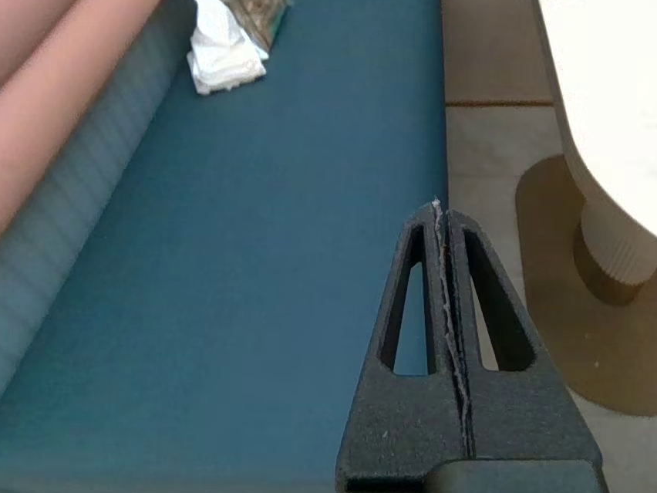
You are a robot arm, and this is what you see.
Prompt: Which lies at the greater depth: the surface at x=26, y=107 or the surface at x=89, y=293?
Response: The surface at x=89, y=293.

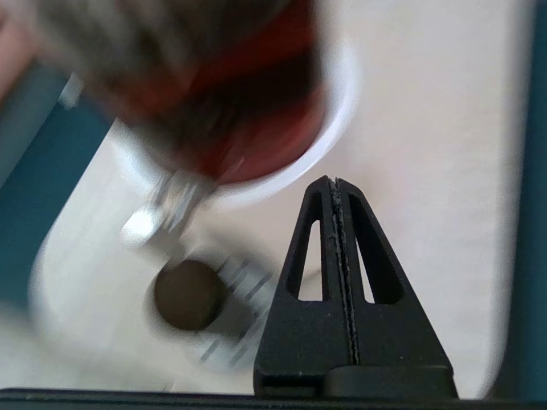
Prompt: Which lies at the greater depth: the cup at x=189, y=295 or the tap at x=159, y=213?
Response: The cup.

